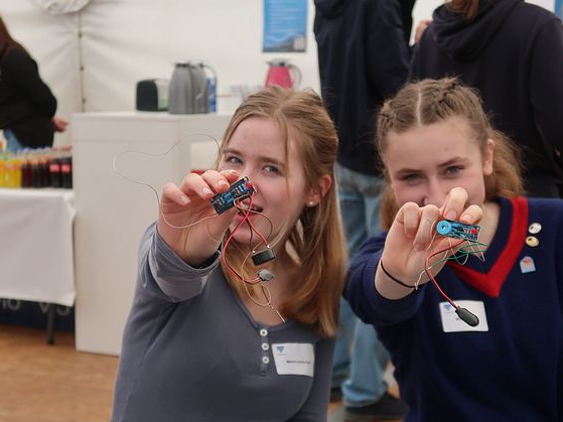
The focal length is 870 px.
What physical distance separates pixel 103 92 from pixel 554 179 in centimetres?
413

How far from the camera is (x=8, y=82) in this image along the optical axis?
511 centimetres

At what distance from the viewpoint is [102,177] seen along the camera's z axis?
398cm

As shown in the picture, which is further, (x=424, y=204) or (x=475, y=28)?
(x=475, y=28)

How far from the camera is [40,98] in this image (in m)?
5.15

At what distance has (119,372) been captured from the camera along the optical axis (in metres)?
1.55

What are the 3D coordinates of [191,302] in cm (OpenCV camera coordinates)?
(-16, 16, 151)

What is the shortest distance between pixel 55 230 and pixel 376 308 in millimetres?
2926

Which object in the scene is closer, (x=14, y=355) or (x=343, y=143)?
(x=343, y=143)

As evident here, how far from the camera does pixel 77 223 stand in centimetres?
409

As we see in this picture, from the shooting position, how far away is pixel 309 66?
5255 mm

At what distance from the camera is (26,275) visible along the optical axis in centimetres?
420

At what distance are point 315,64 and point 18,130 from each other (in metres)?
1.85

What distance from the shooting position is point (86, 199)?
4.04 meters

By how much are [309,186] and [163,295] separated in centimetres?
39

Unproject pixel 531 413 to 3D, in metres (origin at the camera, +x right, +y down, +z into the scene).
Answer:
(0.45, 0.37, 1.57)

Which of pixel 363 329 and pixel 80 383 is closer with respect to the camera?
pixel 363 329

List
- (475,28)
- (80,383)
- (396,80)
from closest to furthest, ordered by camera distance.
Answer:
(475,28) → (396,80) → (80,383)

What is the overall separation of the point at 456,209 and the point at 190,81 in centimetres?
301

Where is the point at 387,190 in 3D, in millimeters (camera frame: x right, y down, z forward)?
(212, -40, 1739)

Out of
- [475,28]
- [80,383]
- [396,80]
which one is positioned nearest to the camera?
[475,28]

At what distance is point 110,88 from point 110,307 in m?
2.30

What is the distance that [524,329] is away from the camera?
5.16 feet
